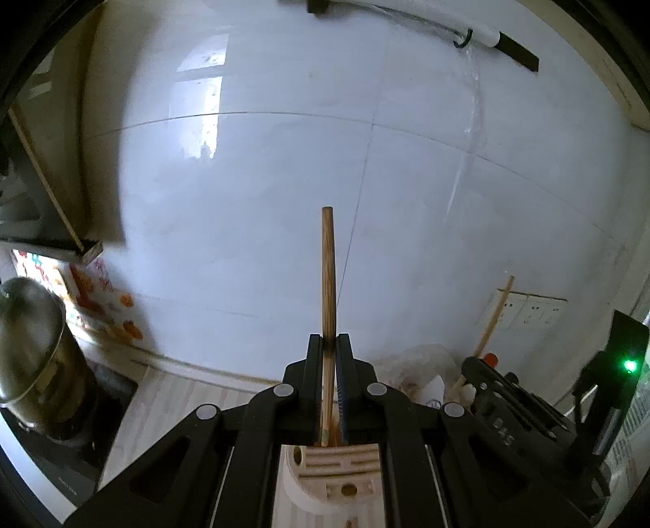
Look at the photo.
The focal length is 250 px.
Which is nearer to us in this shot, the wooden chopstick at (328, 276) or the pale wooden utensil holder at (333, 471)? wooden chopstick
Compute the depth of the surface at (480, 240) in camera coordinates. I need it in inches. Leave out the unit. 11.7
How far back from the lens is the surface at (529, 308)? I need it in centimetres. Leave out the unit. 36.5
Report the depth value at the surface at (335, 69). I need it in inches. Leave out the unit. 7.5
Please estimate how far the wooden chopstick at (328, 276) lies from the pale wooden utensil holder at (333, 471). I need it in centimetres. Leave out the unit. 24.3
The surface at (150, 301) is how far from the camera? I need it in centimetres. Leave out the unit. 37.3
